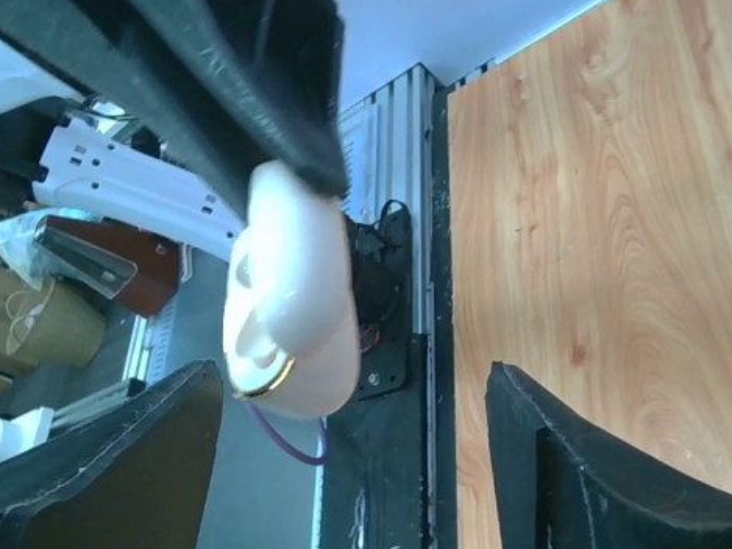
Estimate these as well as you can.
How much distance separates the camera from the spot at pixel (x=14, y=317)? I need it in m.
about 3.541 m
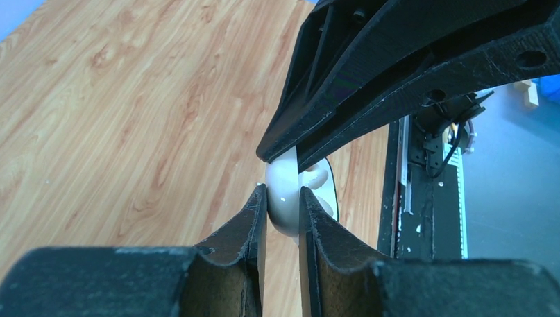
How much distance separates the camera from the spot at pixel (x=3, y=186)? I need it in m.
about 0.418 m
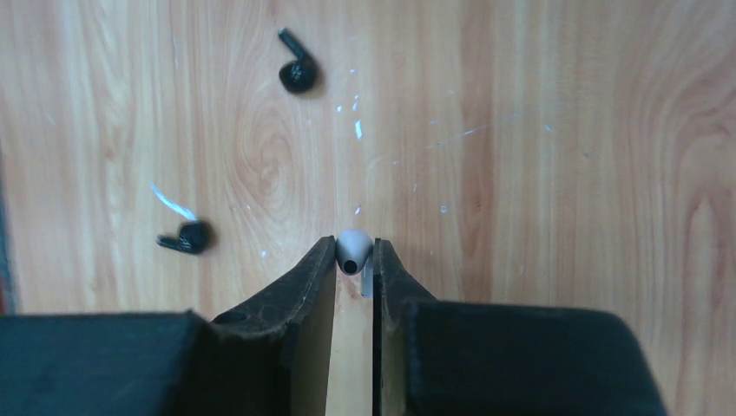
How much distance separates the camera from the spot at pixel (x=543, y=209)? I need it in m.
about 0.164 m
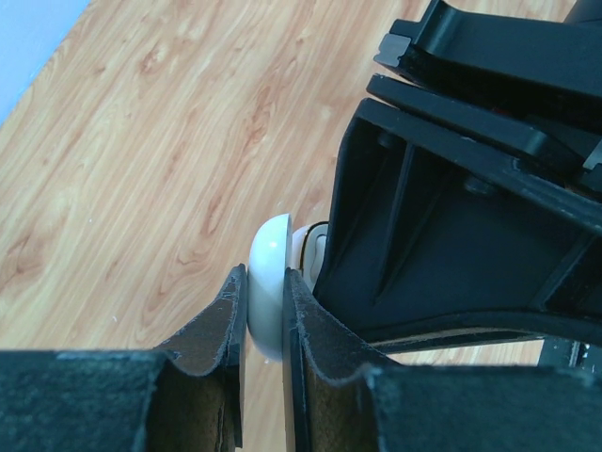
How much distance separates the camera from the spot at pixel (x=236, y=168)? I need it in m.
about 0.485 m
